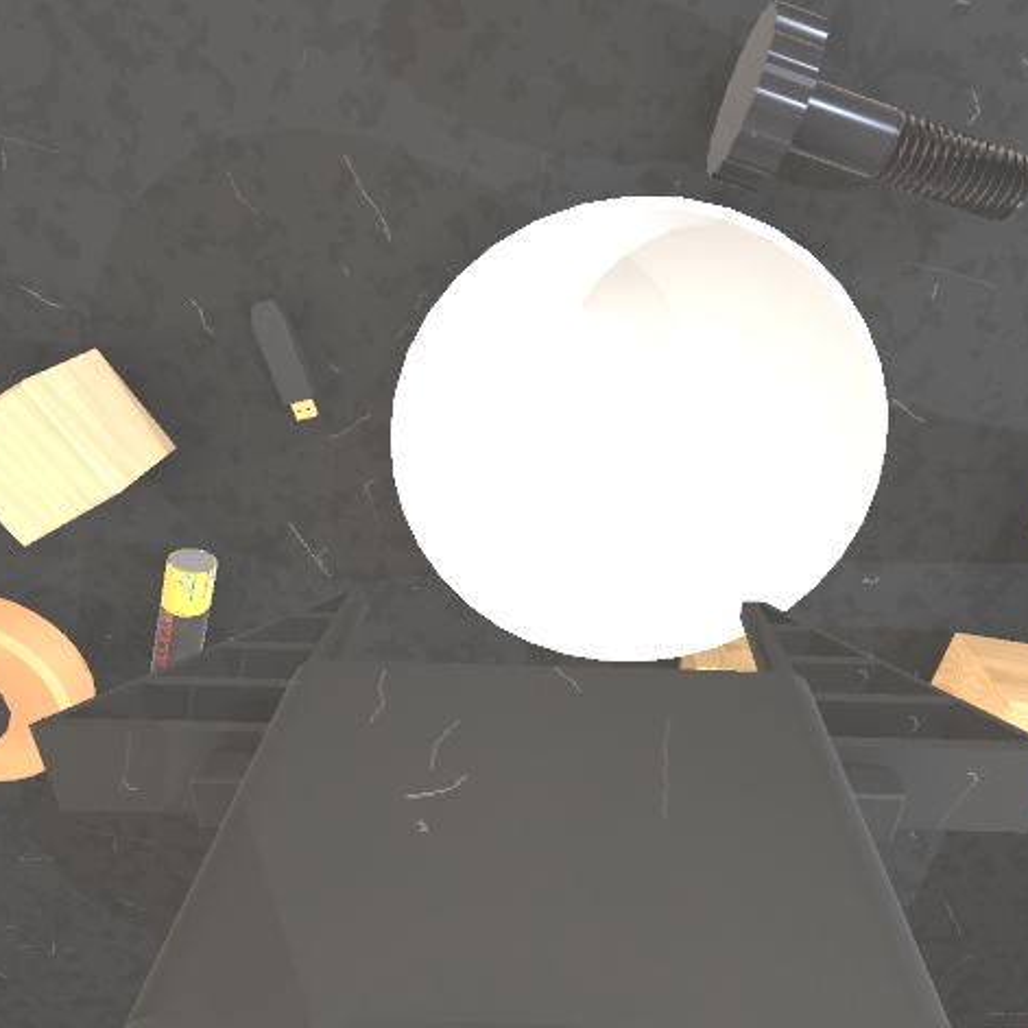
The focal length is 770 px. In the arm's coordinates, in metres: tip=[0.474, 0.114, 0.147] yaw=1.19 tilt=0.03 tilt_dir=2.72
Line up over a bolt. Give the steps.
Bolt: at (847, 127)
Going straight down, the gripper lands at: (558, 396)
Error right in the image: about 0.081 m
Error up in the image: about 0.092 m
Image right, in the arm's axes = (cos(yaw), sin(yaw)) = (cos(1.19), sin(1.19)) = (0.372, 0.928)
Image up, in the arm's axes = (-sin(yaw), cos(yaw)) = (-0.928, 0.372)
Move = error right * image right + error up * image up = 0.081 * (0.372, 0.928) + 0.092 * (-0.928, 0.372) = (-0.055, 0.109) m
Goal = tip + move = (0.474, 0.114) + (-0.055, 0.109) = (0.419, 0.223) m
Length of the move = sqrt((-0.055)^2 + 0.109^2) = 0.122 m
Lined up to begin with (within 0.02 m)? 0.122 >= 0.02, so no
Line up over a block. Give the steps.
Block: at (53, 446)
Going straight down, the gripper lands at: (558, 396)
Error right in the image: about -0.165 m
Error up in the image: about -0.009 m
Image right, in the arm's axes = (cos(yaw), sin(yaw)) = (cos(1.19), sin(1.19)) = (0.372, 0.928)
Image up, in the arm's axes = (-sin(yaw), cos(yaw)) = (-0.928, 0.372)
Move = error right * image right + error up * image up = -0.165 * (0.372, 0.928) + (-0.009) * (-0.928, 0.372) = (-0.053, -0.156) m
Goal = tip + move = (0.474, 0.114) + (-0.053, -0.156) = (0.421, -0.042) m
Length of the move = sqrt((-0.053)^2 + (-0.156)^2) = 0.165 m
Lined up to begin with (within 0.02 m)? 0.165 >= 0.02, so no
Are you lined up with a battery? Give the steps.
Battery: at (184, 605)
Going straight down, the gripper lands at: (558, 396)
Error right in the image: about -0.147 m
Error up in the image: about -0.087 m
Image right, in the arm's axes = (cos(yaw), sin(yaw)) = (cos(1.19), sin(1.19)) = (0.372, 0.928)
Image up, in the arm's axes = (-sin(yaw), cos(yaw)) = (-0.928, 0.372)
Move = error right * image right + error up * image up = -0.147 * (0.372, 0.928) + (-0.087) * (-0.928, 0.372) = (0.026, -0.169) m
Goal = tip + move = (0.474, 0.114) + (0.026, -0.169) = (0.500, -0.055) m
Length of the move = sqrt(0.026^2 + (-0.169)^2) = 0.171 m
Lined up (within 0.02 m)? 0.171 >= 0.02, so no
